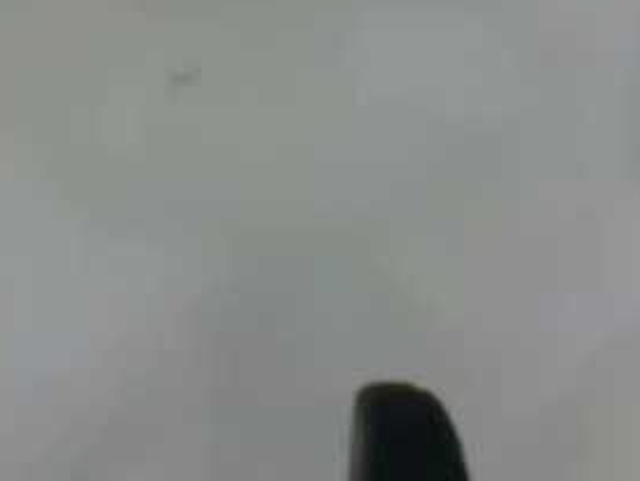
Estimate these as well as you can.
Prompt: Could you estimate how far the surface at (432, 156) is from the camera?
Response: 61.6 centimeters.

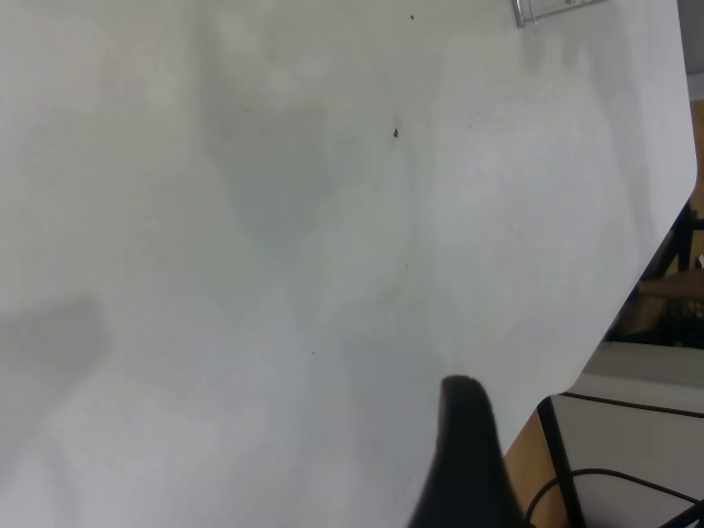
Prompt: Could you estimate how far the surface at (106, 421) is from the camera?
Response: 24.5 centimeters.

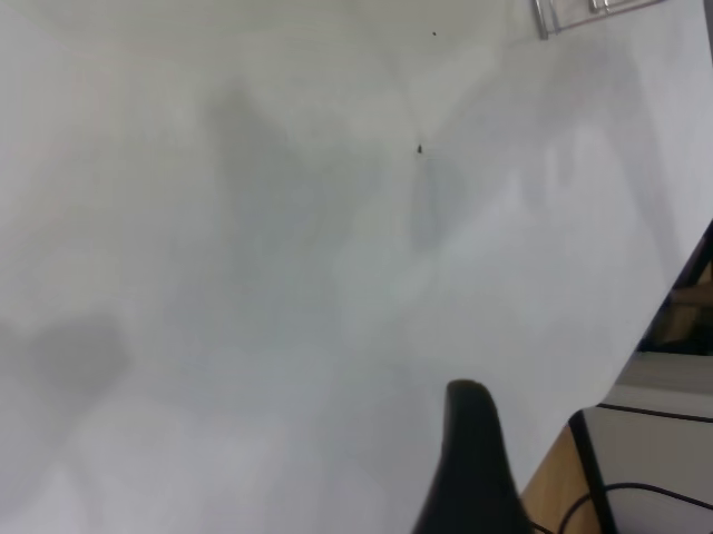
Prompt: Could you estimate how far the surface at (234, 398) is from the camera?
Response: 28.2 centimeters.

